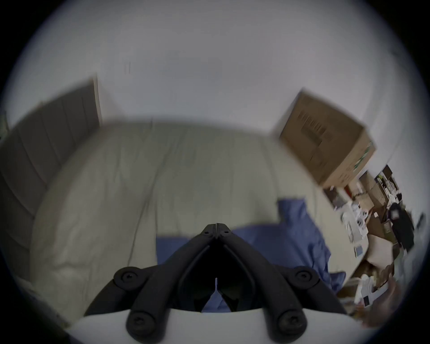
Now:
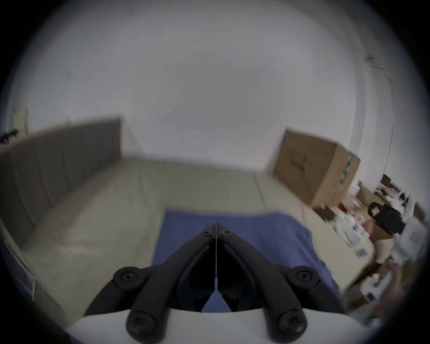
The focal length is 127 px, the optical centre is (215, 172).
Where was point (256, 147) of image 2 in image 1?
[265, 105]
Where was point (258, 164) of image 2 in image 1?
[264, 126]
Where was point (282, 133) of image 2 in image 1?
[296, 94]
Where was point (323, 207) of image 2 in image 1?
[331, 188]
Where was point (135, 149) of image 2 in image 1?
[115, 112]
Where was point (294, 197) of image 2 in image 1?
[305, 173]
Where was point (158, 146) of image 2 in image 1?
[142, 104]
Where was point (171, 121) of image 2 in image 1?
[156, 72]
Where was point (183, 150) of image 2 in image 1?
[173, 107]
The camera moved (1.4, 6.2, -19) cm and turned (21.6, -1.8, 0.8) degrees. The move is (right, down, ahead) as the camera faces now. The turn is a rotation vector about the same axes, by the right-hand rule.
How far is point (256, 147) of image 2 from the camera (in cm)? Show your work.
In image 1: (265, 105)
Lens distortion: too large to triangulate
Depth ~ 112.4 cm
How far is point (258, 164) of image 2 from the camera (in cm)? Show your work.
In image 1: (264, 126)
Lens distortion: too large to triangulate
Depth ~ 120.1 cm
